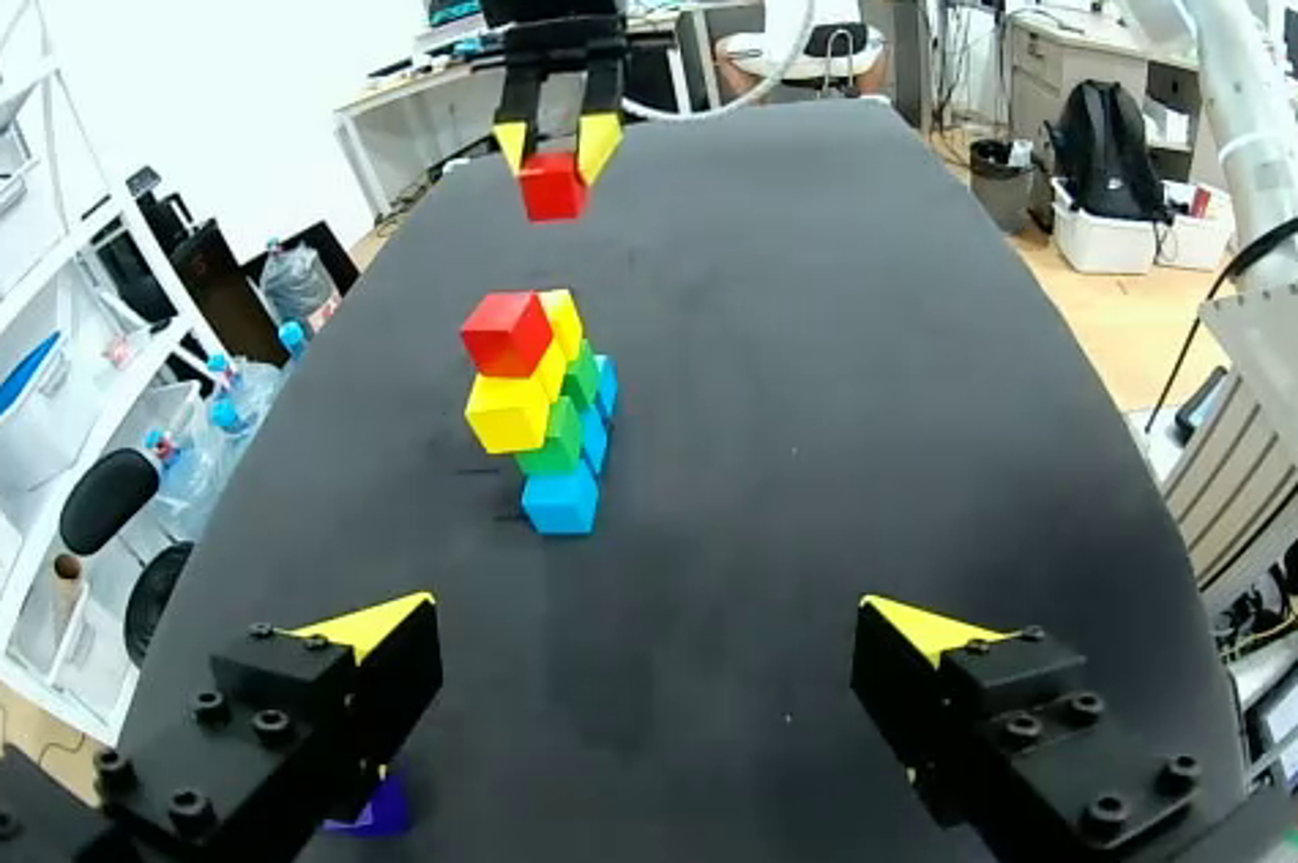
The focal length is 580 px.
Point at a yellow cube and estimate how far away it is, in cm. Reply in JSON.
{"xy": [567, 340], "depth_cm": 31.5}
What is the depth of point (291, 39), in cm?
201.1
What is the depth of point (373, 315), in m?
0.55
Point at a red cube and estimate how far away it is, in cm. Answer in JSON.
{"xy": [504, 334], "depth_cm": 25.5}
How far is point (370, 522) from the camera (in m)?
0.34
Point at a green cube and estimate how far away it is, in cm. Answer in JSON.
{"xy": [558, 457], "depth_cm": 29.1}
